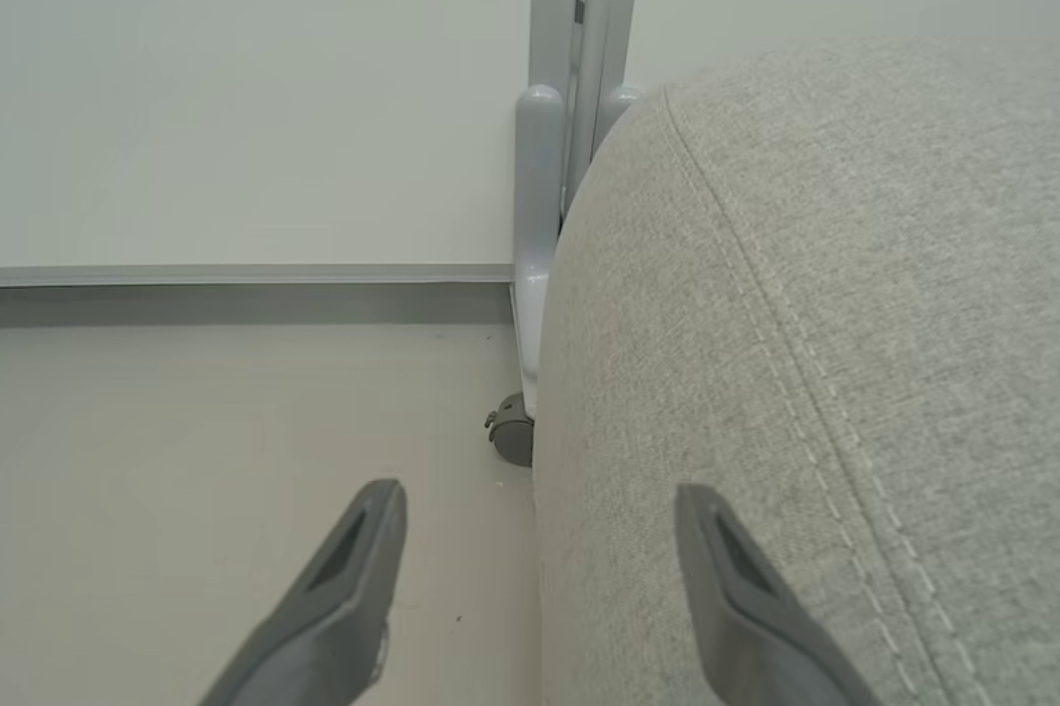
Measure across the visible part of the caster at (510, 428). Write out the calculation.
Physical span ≈ 5.5 cm
Opposite edges: (500, 405), (527, 466)
Span in the image = √((527 - 500)² + (466 - 405)²) = 67 px
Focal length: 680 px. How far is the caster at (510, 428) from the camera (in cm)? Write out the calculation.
Depth = focal length × physical span / span in the image = 680 × 5.5 / 67 = 55.8 cm
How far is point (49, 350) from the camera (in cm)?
66.1
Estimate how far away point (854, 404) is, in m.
0.136
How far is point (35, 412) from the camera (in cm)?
59.9
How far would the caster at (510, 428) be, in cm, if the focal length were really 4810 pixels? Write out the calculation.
Depth = focal length × physical span / span in the image = 4810 × 5.5 / 67 = 394.9 cm
